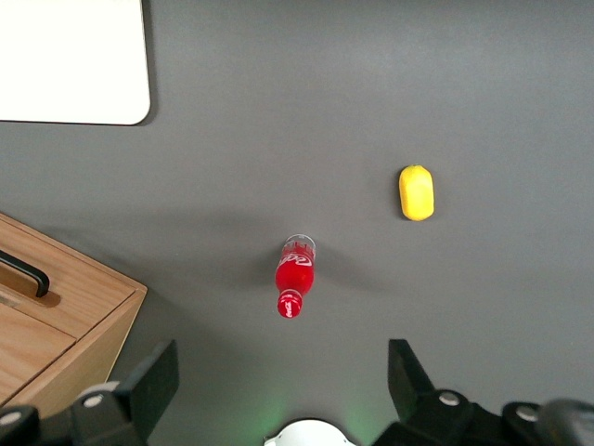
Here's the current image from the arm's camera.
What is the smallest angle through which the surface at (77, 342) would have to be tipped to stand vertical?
about 2°
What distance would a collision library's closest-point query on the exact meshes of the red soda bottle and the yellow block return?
about 5.5 inches
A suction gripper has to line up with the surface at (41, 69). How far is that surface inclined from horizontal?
about 0°
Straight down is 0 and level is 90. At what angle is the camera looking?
about 17°
